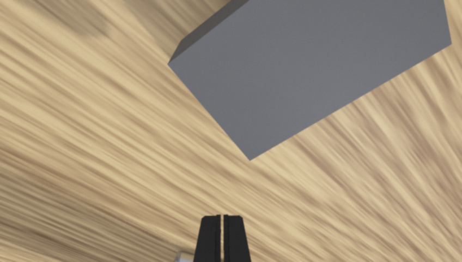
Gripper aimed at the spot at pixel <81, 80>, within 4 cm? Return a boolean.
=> False
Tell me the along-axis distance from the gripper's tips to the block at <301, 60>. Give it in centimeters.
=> Something like 4.0 cm.
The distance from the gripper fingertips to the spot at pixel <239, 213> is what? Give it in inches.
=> 5.3 in.
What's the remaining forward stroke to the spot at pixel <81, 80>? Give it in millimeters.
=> Around 85 mm to go.
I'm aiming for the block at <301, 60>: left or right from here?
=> Right.
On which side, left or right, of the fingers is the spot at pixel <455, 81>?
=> Easy: right.
